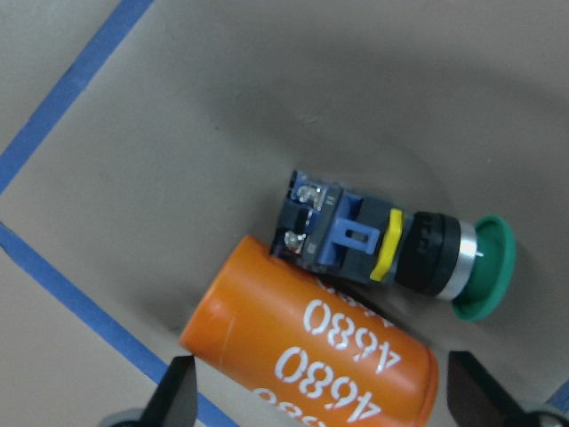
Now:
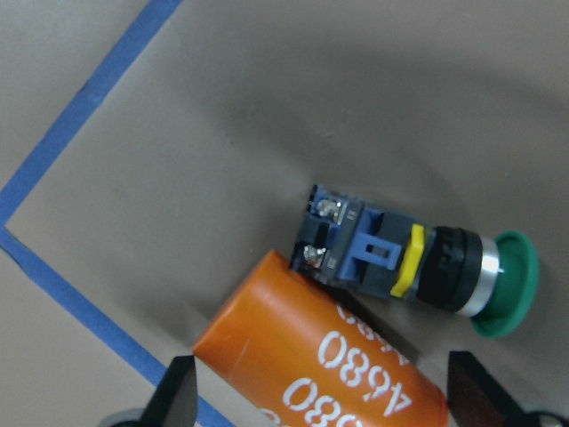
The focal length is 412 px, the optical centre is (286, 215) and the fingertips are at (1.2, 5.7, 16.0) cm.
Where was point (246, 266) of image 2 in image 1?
[229, 250]
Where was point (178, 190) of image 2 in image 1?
[163, 175]
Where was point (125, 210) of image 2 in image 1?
[110, 194]
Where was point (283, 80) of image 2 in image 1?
[268, 65]
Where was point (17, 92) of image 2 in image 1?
[2, 75]
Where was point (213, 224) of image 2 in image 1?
[198, 209]
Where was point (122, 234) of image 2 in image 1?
[107, 219]
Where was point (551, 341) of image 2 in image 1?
[530, 325]
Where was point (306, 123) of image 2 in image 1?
[290, 108]
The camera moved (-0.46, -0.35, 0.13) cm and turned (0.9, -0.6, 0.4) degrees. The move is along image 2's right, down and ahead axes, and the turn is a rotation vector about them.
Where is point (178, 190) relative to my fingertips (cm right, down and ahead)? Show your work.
Same point in image 1: (163, 175)
Lens distortion: small
With the camera's turn undone = (163, 175) rotated by (-0.9, 0.6, -0.4) degrees = (168, 182)
Shift in x = 168 - 178 = -10 px
Pixels from centre = 168 - 286 = -118 px
Depth = (focal length * move right - pixels from centre * move ahead) / shift = (412 * (-0.46) - (-118) * 0.13) / (-10) = (-189.52 - (-15.34)) / (-10) = -174.18 / (-10) = 17.4 cm
Right of the camera = (x - centre x) * depth / focal length = (178 - 286) * 17.4 / 412 = -4.6 cm
Down from the camera = (y - centre y) * depth / focal length = (190 - 215) * 17.4 / 412 = -1.1 cm
Offset = (right, down, depth) - fingertips = (-4.6, -1.1, 17.4) - (1.2, 5.7, 16.0) = (-5.8, -6.8, 1.4) cm
Between the fingers? no
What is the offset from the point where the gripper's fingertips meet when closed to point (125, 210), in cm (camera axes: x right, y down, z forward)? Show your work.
Same point in image 1: (110, 194)
Lens distortion: small
With the camera's turn undone = (110, 194) rotated by (-0.9, 0.6, -0.4) degrees = (115, 202)
Shift in x = 115 - 125 = -10 px
Pixels from centre = 115 - 286 = -171 px
Depth = (focal length * move right - pixels from centre * move ahead) / shift = (412 * (-0.46) - (-171) * 0.13) / (-10) = (-189.52 - (-22.23)) / (-10) = -167.29 / (-10) = 16.7 cm
Right of the camera = (x - centre x) * depth / focal length = (125 - 286) * 16.7 / 412 = -6.5 cm
Down from the camera = (y - centre y) * depth / focal length = (210 - 215) * 16.7 / 412 = -0.2 cm
Offset = (right, down, depth) - fingertips = (-6.5, -0.2, 16.7) - (1.2, 5.7, 16.0) = (-7.7, -5.9, 0.7) cm
Between the fingers? no
